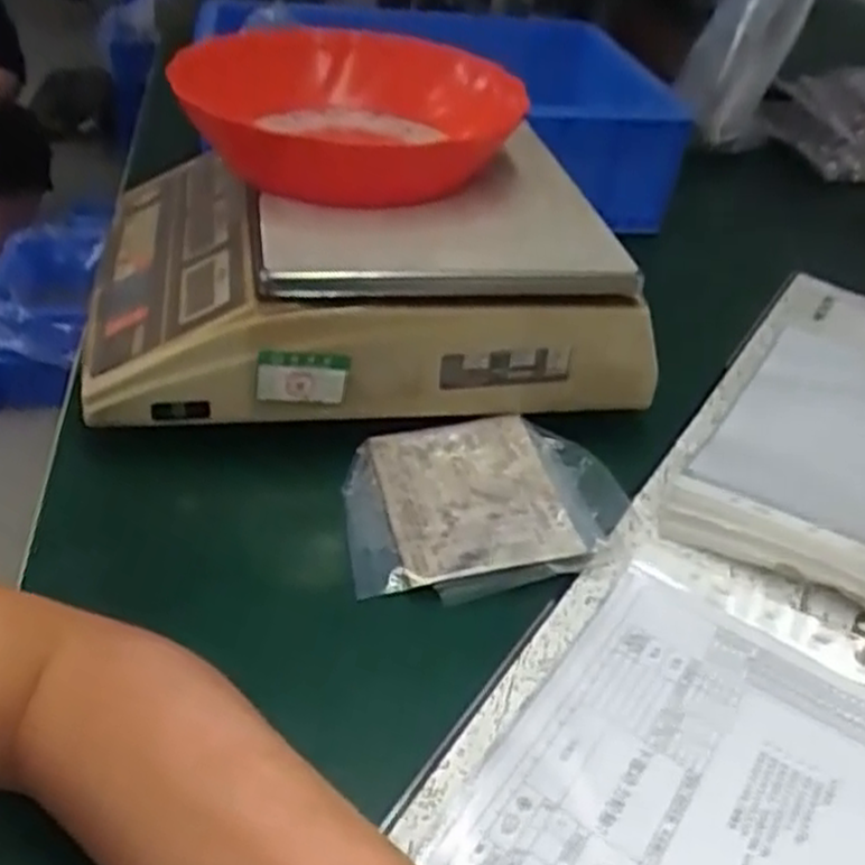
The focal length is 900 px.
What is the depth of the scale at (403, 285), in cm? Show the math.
Edges: (89, 304), (643, 281)
Physical size ≈ 34.7 cm
Apparent size = √((643 - 89)² + (304 - 281)²) = 554 px
Depth = focal length × physical size / apparent size = 900 × 34.7 / 554 = 56.4 cm
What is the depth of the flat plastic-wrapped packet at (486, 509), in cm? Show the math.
Edges: (348, 546), (629, 500)
Physical size ≈ 15.0 cm
Apparent size = √((629 - 348)² + (546 - 500)²) = 285 px
Depth = focal length × physical size / apparent size = 900 × 15.0 / 285 = 47.4 cm
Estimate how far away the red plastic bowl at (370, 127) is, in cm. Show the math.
Edges: (167, 82), (527, 112)
Physical size ≈ 21.1 cm
Apparent size = √((527 - 167)² + (112 - 82)²) = 361 px
Depth = focal length × physical size / apparent size = 900 × 21.1 / 361 = 52.6 cm
